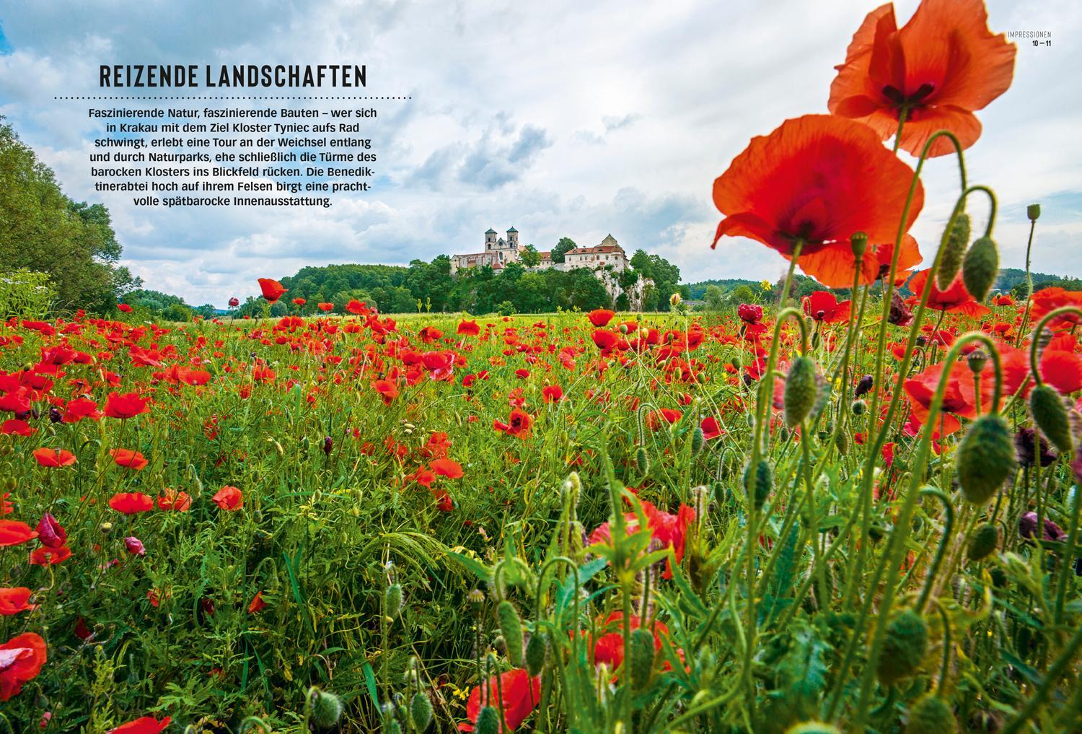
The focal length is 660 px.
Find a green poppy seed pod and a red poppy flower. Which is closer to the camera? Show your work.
Green poppy seed pod: pixel (984, 458), depth ~ 15.9 cm
Red poppy flower: pixel (814, 186), depth ~ 23.0 cm
Depths: 15.9 < 23.0
Closer to the camera: green poppy seed pod
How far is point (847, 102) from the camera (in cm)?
26.9
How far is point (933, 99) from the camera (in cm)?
26.6
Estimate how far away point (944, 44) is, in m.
0.252
